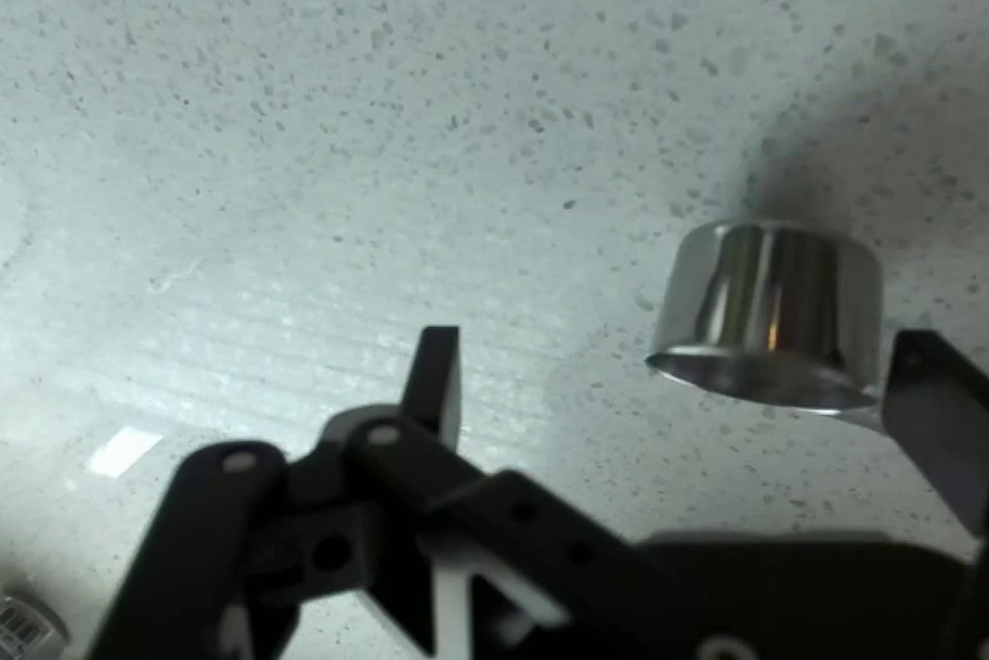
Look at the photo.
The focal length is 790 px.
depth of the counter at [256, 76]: 24 centimeters
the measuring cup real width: 5 centimeters
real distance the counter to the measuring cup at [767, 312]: 16 centimeters
